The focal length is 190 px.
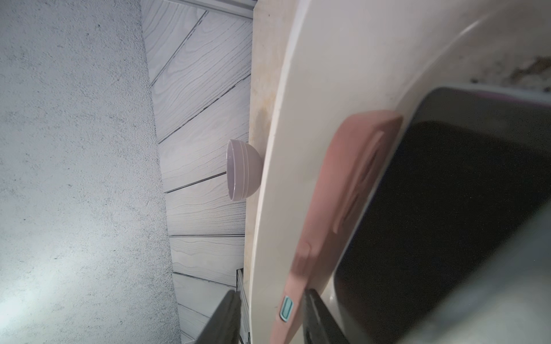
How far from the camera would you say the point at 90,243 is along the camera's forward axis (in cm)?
52.3

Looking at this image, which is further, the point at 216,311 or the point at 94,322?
the point at 94,322

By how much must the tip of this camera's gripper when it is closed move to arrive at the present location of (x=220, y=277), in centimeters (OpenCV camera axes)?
(-18.6, 27.7, 60.4)

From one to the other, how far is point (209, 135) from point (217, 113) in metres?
0.063

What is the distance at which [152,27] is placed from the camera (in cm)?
47.6

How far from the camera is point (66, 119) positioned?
449mm

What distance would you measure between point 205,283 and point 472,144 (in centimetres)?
78.3

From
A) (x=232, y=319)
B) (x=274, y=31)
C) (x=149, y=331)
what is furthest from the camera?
(x=149, y=331)

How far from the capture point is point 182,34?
486 millimetres

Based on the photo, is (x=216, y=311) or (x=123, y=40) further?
(x=123, y=40)

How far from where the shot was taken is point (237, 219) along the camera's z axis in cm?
64.4

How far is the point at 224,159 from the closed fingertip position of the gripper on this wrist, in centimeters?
51.8

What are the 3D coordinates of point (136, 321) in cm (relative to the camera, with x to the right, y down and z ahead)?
(-44.9, 43.7, 63.8)

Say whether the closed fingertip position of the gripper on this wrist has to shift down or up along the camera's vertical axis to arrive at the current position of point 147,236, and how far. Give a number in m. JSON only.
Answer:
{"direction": "down", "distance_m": 0.114}

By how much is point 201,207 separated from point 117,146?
0.882 feet

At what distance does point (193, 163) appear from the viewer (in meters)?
0.578

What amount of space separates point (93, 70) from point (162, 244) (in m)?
0.472

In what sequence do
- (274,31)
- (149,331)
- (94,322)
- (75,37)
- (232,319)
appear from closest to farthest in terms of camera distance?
(232,319) → (274,31) → (75,37) → (94,322) → (149,331)

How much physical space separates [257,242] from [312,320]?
0.083 m

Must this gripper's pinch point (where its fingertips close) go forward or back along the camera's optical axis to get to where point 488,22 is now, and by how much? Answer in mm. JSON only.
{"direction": "back", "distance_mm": 19}

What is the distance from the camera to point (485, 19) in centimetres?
7.7

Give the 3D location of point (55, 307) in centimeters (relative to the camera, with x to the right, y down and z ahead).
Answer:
(-57.5, 31.6, 51.1)

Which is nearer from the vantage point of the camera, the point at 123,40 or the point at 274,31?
the point at 274,31

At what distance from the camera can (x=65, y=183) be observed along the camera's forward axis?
471 millimetres

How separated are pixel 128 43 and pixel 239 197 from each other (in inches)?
18.38

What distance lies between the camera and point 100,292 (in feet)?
1.844

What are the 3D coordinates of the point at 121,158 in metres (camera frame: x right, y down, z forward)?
(-0.408, -0.054, 0.524)
